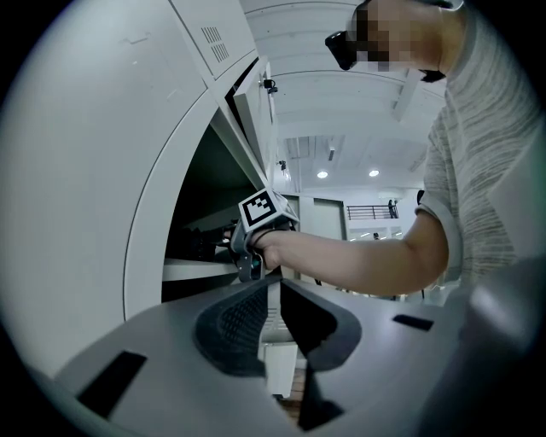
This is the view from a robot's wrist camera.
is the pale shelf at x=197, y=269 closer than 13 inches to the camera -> yes
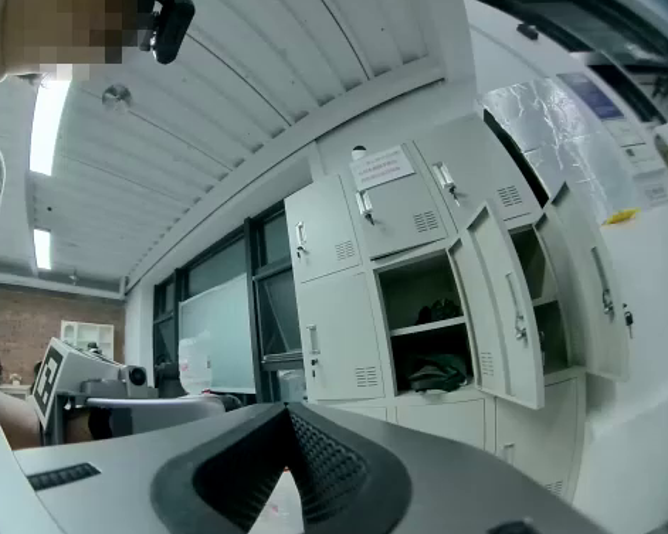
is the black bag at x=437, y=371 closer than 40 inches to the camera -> yes
